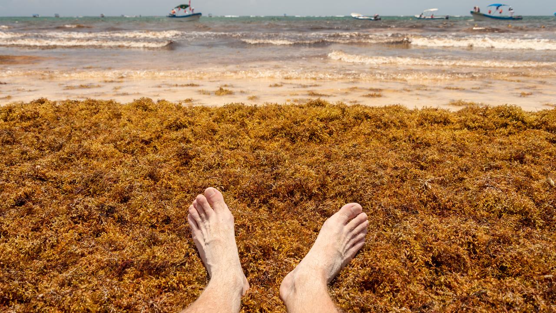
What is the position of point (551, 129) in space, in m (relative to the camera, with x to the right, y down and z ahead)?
(3.49, -0.35, 3.75)

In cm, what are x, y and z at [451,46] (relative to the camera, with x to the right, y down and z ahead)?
(995, -633, 1689)

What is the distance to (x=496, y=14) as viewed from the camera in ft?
142

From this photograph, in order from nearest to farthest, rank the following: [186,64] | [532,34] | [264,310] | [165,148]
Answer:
1. [264,310]
2. [165,148]
3. [186,64]
4. [532,34]

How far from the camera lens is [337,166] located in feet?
9.96

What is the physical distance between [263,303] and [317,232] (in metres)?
0.76

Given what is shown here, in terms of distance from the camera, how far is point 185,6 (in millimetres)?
49188

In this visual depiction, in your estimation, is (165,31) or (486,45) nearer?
(486,45)

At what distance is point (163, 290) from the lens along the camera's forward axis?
183cm

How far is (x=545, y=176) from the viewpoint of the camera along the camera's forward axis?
274 cm

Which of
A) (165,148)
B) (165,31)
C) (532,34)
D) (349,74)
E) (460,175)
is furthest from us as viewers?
(165,31)

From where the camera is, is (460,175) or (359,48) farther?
(359,48)

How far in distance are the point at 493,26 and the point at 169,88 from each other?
3538 centimetres

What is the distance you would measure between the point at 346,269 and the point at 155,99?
5.38 m

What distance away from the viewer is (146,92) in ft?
22.0

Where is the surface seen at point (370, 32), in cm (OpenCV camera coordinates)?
(828, -1103, 2622)

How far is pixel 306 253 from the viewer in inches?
85.3

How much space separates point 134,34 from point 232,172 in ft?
85.1

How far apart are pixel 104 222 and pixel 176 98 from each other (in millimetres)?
4211

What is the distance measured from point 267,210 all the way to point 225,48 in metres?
16.1

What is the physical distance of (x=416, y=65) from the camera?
10.4 meters

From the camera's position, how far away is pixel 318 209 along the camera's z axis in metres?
2.55

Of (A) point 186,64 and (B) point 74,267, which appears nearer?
(B) point 74,267
